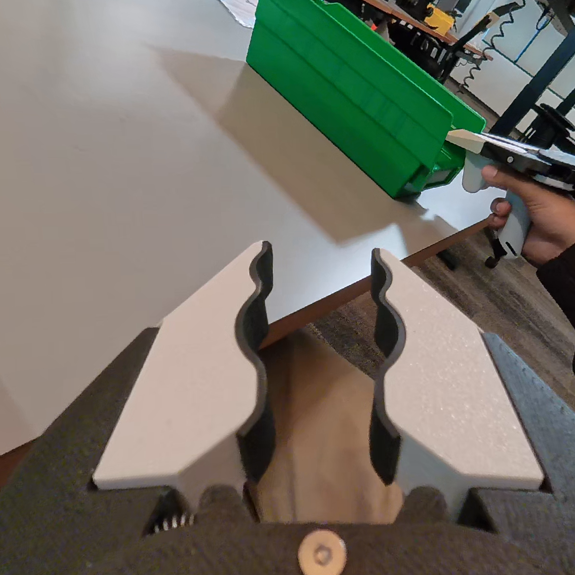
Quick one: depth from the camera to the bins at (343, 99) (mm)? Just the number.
423
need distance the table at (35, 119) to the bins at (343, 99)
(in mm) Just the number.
286
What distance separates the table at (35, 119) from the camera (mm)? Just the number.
264
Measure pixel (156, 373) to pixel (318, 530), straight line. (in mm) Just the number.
46
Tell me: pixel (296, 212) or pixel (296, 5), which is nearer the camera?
pixel (296, 212)
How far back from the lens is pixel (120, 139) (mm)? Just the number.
287
